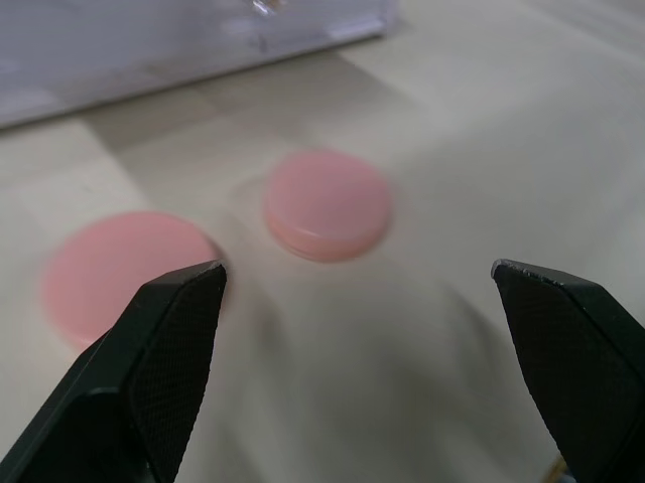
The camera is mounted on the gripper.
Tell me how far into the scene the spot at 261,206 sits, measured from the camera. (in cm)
16.4 cm
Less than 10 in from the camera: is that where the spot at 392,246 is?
yes
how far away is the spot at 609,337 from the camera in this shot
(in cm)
6.2 cm
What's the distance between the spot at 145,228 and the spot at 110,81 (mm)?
99 mm
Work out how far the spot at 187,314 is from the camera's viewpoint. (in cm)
7.5 cm
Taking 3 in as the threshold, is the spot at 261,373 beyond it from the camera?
yes
